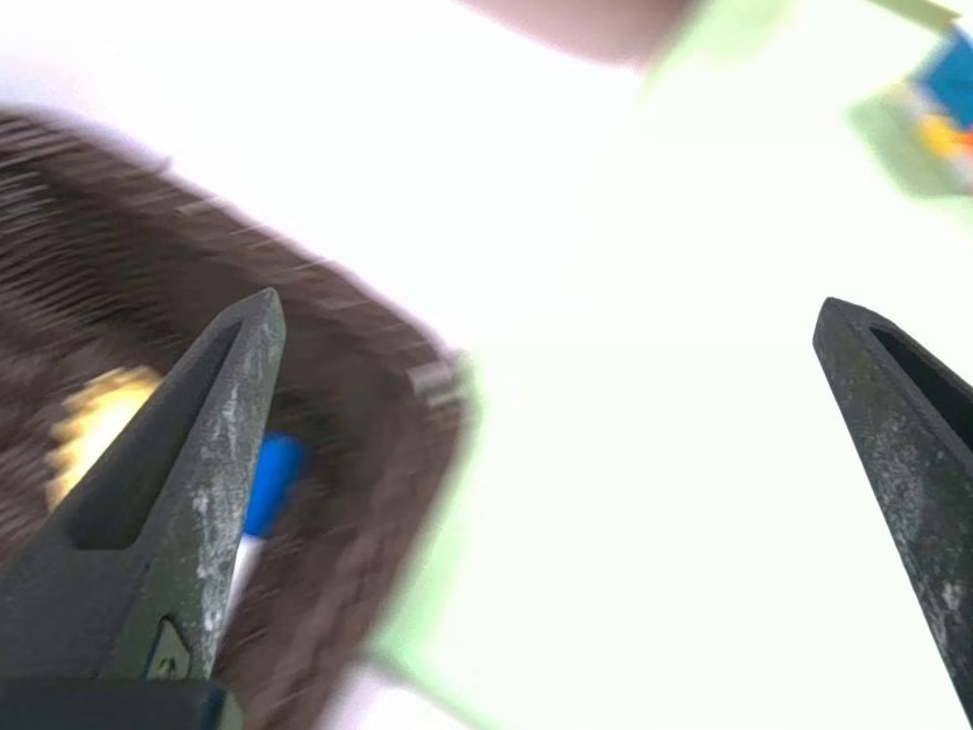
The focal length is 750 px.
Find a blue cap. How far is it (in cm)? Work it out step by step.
Location: (273, 488)
Edge pixels: (253, 540), (288, 436)
Apparent span = sqrt((288 - 253)^2 + (540 - 436)^2) = 110 px
Physical span: about 4.1 cm
Distance = focal length * physical span / apparent span = 750 * 4.1 / 110 = 28.0 cm
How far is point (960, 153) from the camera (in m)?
0.326
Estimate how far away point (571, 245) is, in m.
0.335
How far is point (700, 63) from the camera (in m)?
0.363
